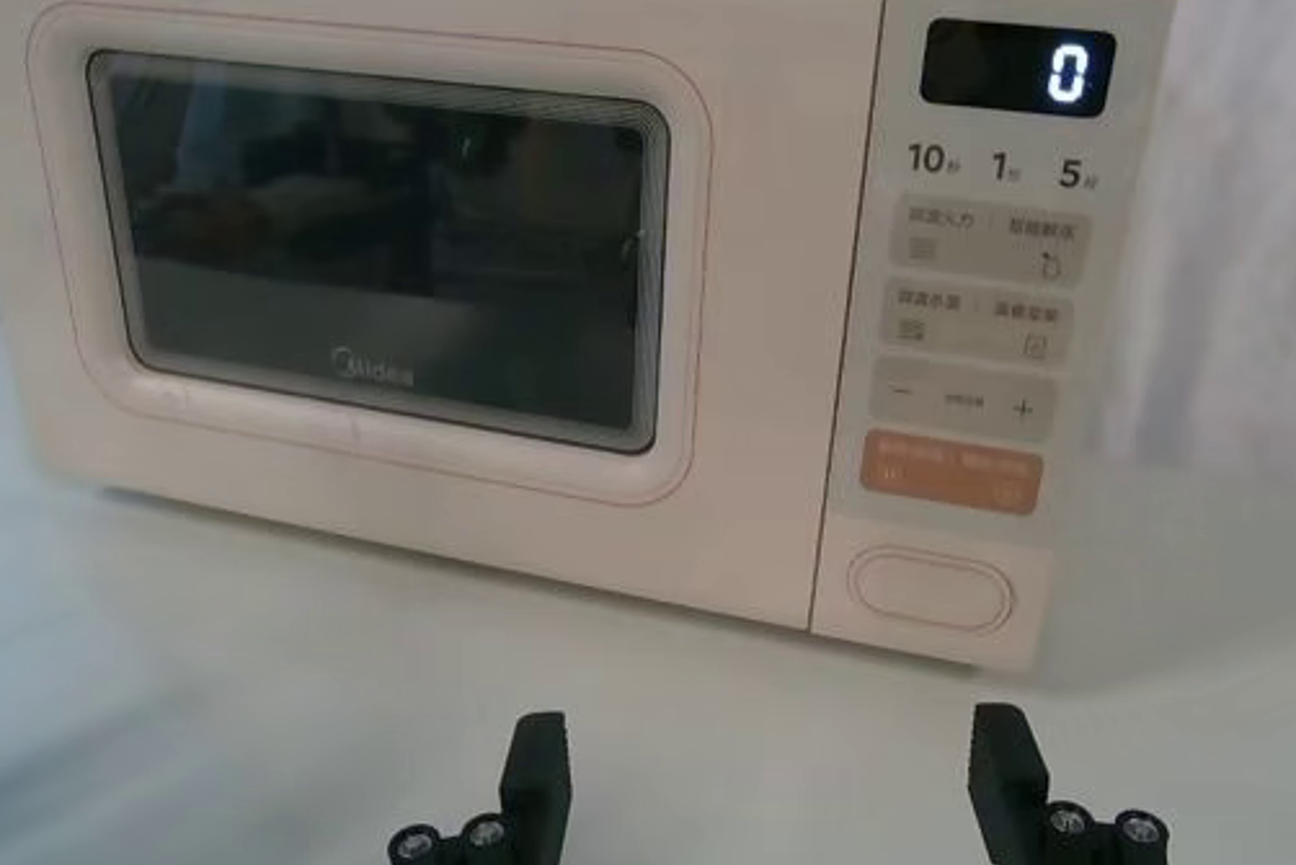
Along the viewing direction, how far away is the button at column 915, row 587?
35.9 cm

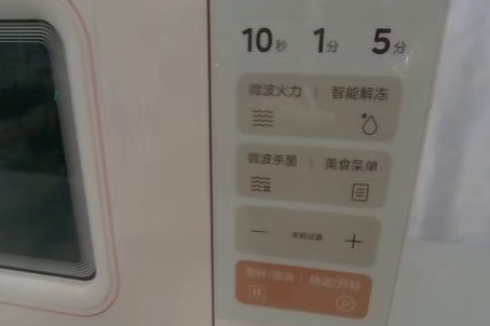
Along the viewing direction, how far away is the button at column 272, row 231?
17.9 cm

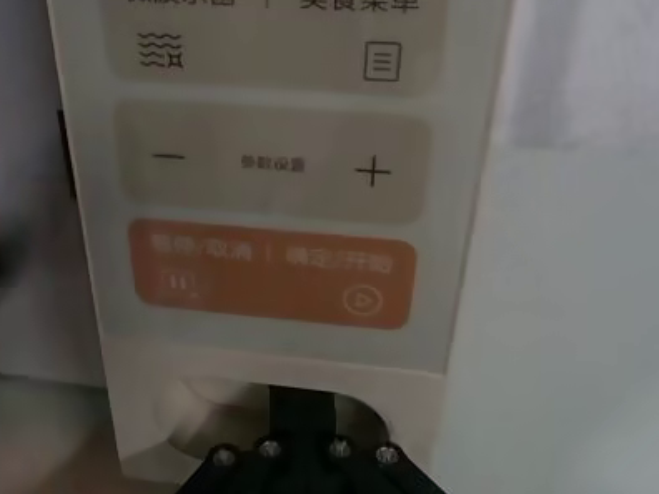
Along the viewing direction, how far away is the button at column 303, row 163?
12.2 cm

